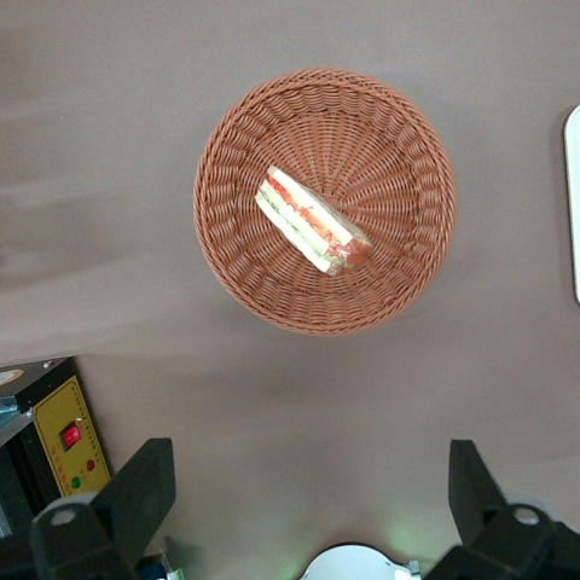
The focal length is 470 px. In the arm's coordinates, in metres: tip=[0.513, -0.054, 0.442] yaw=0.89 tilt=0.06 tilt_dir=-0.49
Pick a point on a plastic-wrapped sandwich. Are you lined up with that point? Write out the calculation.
Plastic-wrapped sandwich: pixel (329, 241)
Where the gripper would land: (334, 259)
Offset right in the image ≈ -0.003 m
Offset up in the image ≈ 0.037 m
Image right, in the arm's axes = (cos(yaw), sin(yaw)) = (cos(0.89), sin(0.89)) = (0.629, 0.777)
Image up, in the arm's axes = (-sin(yaw), cos(yaw)) = (-0.777, 0.629)
Move = offset right × image right + offset up × image up = -0.003 × (0.629, 0.777) + 0.037 × (-0.777, 0.629) = (-0.031, 0.021) m
New position = tip + move = (0.513, -0.054) + (-0.031, 0.021) = (0.482, -0.033) m
Length of the move = √((-0.031)² + 0.021²) = 0.037 m
Lined up (within 0.02 m)? 0.037 ≥ 0.02, so no
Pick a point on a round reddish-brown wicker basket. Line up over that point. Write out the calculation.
Round reddish-brown wicker basket: pixel (335, 127)
Where the gripper would land: (334, 259)
Offset right in the image ≈ 0.004 m
Offset up in the image ≈ 0.156 m
Image right, in the arm's axes = (cos(yaw), sin(yaw)) = (cos(0.89), sin(0.89)) = (0.629, 0.777)
Image up, in the arm's axes = (-sin(yaw), cos(yaw)) = (-0.777, 0.629)
Move = offset right × image right + offset up × image up = 0.004 × (0.629, 0.777) + 0.156 × (-0.777, 0.629) = (-0.119, 0.101) m
New position = tip + move = (0.513, -0.054) + (-0.119, 0.101) = (0.394, 0.047) m
Length of the move = √((-0.119)² + 0.101²) = 0.156 m
Lined up to begin with (within 0.02 m)? 0.156 ≥ 0.02, so no
